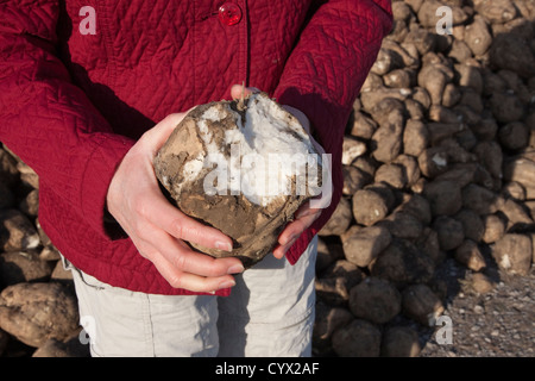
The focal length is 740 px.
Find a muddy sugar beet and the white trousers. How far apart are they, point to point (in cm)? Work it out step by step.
Muddy sugar beet: at (240, 172), depth ≈ 78.5 cm
White trousers: at (206, 317), depth ≈ 100.5 cm
Offset in the image plane ≈ 19.8 cm
Depth offset = 100.5 − 78.5 = 22.0 cm
Distance = √(offset in the image plane² + depth offset²) = √(19.8² + 22.0²) = 29.6 cm
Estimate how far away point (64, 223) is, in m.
0.917
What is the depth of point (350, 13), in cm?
94.7
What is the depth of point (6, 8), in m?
0.769
